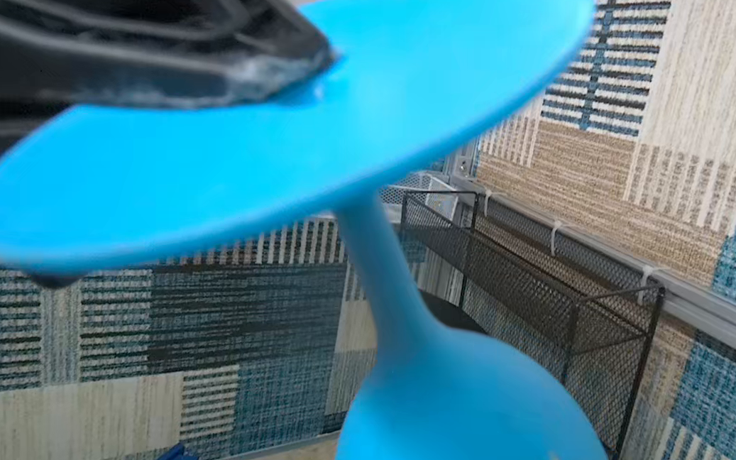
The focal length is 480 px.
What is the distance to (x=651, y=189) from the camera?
466mm

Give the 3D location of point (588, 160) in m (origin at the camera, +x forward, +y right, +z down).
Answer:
(0.543, 0.269, -0.080)

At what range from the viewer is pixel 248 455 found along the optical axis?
723 mm

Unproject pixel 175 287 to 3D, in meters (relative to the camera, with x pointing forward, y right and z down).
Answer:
(0.678, -0.235, 0.070)

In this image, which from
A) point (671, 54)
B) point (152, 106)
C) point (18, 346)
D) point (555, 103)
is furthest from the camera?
point (18, 346)

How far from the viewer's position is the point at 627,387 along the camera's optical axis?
495 mm

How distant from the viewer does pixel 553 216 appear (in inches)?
23.11

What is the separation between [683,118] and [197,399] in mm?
704

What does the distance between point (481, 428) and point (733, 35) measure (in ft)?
1.56

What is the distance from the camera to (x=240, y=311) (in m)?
0.72

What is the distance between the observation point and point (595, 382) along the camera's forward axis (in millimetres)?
535

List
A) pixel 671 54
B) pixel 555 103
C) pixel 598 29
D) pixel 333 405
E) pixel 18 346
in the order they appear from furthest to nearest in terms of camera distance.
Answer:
1. pixel 333 405
2. pixel 18 346
3. pixel 555 103
4. pixel 598 29
5. pixel 671 54

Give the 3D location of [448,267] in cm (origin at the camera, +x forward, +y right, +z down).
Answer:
(77.7, 13.8, 5.9)

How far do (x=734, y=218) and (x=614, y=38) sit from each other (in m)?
0.24

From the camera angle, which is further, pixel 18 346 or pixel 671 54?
pixel 18 346

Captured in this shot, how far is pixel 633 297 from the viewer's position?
1.442 ft

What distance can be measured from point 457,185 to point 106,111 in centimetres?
66.9

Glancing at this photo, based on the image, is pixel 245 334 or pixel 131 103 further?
pixel 245 334

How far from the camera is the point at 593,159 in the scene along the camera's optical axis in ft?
1.76

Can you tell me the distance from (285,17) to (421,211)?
54.1cm

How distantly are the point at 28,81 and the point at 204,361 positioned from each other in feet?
2.25

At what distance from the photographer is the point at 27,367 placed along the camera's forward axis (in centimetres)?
64.3

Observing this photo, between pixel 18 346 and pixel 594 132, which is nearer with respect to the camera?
pixel 594 132
